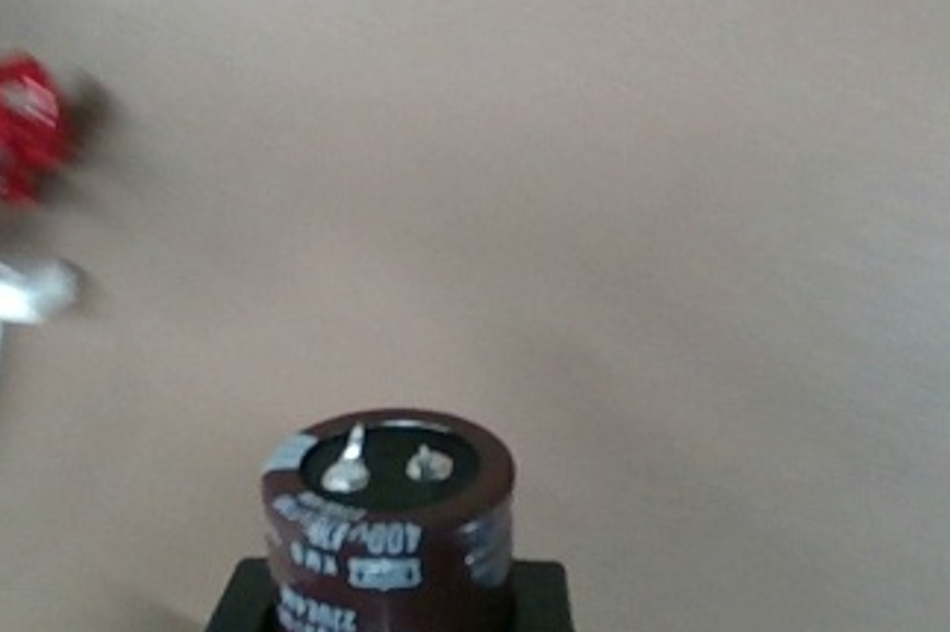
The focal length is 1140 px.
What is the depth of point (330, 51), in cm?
25.3
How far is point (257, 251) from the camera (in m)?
0.262
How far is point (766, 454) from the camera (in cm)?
27.1
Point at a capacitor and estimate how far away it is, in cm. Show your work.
Location: (383, 624)
Endpoints: (280, 627), (510, 627)
Apparent span = 510 - 280 = 230 px
True span ≈ 2.7 cm
Distance from the camera = focal length * true span / apparent span = 1140 * 2.7 / 230 = 13.4 cm
